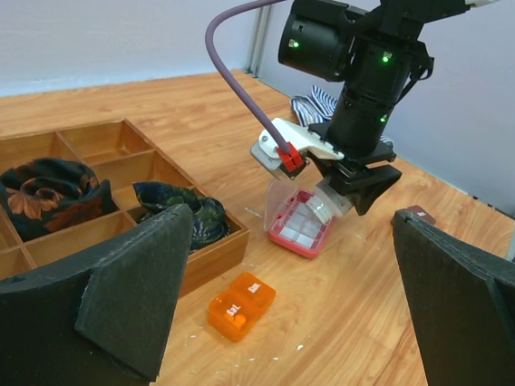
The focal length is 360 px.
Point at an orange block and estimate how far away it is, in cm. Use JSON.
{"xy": [236, 309], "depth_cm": 31.3}
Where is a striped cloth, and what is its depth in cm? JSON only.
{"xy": [315, 107], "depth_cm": 75.9}
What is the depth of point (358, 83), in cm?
34.0
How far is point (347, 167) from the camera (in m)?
0.35
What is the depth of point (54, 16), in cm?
55.9
